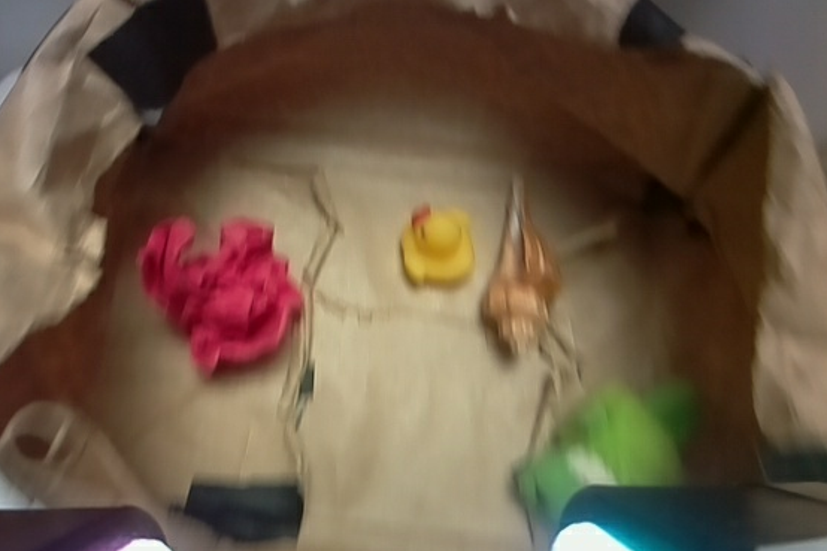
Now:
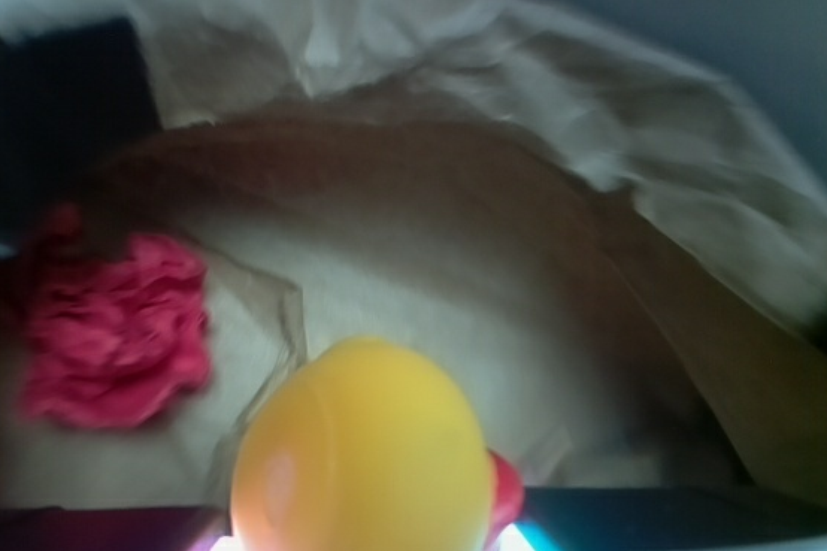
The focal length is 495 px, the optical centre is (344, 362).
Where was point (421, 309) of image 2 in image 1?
[411, 169]
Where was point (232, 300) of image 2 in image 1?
[277, 196]
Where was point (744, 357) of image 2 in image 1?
[618, 93]
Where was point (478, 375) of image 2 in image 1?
[466, 205]
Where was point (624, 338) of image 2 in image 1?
[567, 146]
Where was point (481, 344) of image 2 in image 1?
[462, 182]
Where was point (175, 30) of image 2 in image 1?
out of view
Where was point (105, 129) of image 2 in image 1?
[192, 46]
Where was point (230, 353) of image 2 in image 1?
[284, 231]
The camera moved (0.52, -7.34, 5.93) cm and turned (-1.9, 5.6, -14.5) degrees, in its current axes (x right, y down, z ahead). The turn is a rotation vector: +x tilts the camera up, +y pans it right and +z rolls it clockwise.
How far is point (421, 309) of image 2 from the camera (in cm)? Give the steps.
Same point in image 1: (411, 169)
Lens distortion: small
Without the rotation = (411, 169) rotated by (1.9, -5.6, 14.5) degrees = (411, 170)
Disparity in y = 170 - 309 = -139 px
Pixels from centre = 170 - 362 = -192 px
Depth = (focal length * move down - pixels from centre * move ahead) / disparity = (495 * (-7.34) - (-192) * 5.93) / (-139) = (-3633.3 - (-1138.56)) / (-139) = -2494.74 / (-139) = 17.9 cm
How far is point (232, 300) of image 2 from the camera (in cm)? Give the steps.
Same point in image 1: (277, 196)
Lens distortion: small
Without the rotation = (277, 196) rotated by (1.9, -5.6, 14.5) degrees = (274, 157)
Disparity in y = 157 - 300 = -143 px
Pixels from centre = 157 - 362 = -205 px
Depth = (focal length * move down - pixels from centre * move ahead) / disparity = (495 * (-7.34) - (-205) * 5.93) / (-143) = (-3633.3 - (-1215.65)) / (-143) = -2417.65 / (-143) = 16.9 cm
